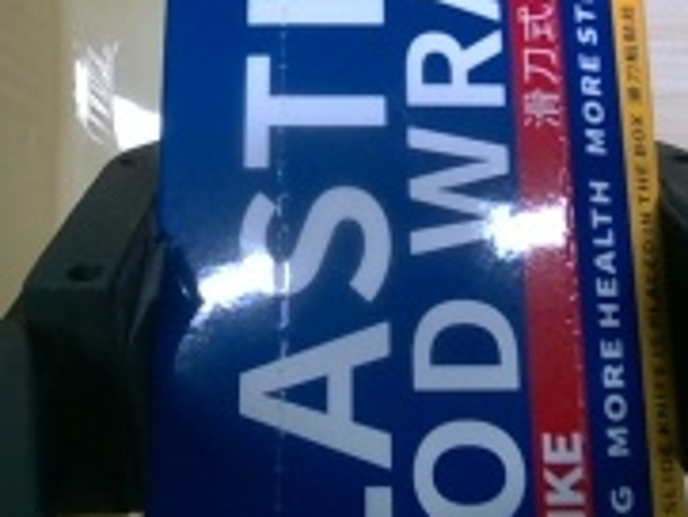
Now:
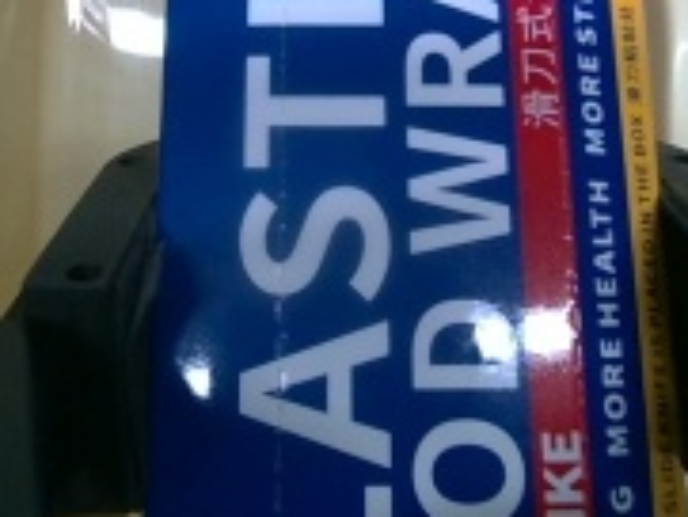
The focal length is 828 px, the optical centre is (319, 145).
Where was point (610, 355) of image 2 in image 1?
moved
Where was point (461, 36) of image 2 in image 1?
moved
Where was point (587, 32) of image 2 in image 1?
moved
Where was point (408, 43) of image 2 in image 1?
moved
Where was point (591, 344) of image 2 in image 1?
moved
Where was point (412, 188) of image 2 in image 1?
moved
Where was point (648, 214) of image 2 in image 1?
on the gripper
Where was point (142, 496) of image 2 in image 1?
on the gripper
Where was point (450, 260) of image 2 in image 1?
moved
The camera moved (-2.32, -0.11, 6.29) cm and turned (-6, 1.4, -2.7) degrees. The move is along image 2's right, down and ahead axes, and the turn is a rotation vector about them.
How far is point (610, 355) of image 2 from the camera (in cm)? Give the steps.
Same point in image 1: it moved, so can't triangulate
Depth by eye ≈ 8.0 cm
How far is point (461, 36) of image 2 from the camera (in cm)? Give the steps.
Same point in image 1: it moved, so can't triangulate
Depth by eye ≈ 8.6 cm
